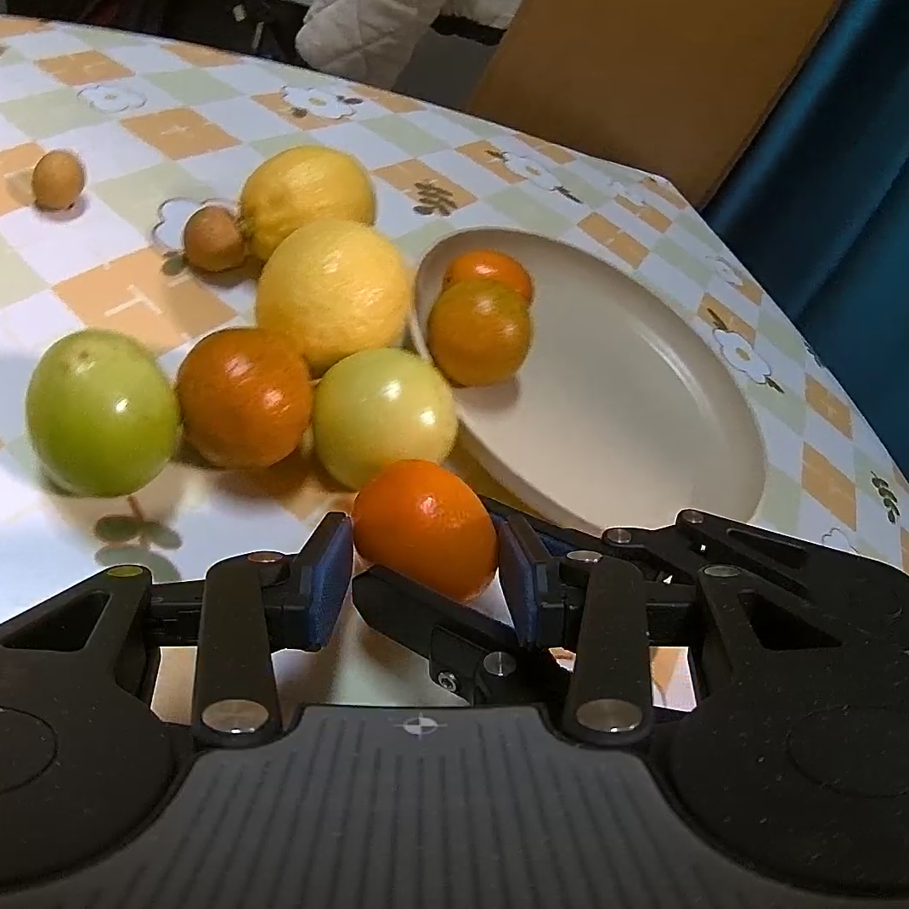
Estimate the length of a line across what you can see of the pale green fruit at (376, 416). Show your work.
Actual span ≈ 4.7 cm
Endpoints: (311, 438), (451, 391)
Span in the image = √((451 - 311)² + (438 - 391)²) = 148 px
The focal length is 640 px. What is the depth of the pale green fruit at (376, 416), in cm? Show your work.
Depth = focal length · actual span / span in the image = 640 · 4.7 / 148 = 20.3 cm
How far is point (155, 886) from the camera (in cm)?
3.6
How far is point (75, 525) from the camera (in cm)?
16.2
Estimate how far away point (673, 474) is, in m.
0.28
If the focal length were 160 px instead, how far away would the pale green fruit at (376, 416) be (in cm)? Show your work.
Depth = focal length · actual span / span in the image = 160 · 4.7 / 148 = 5.1 cm
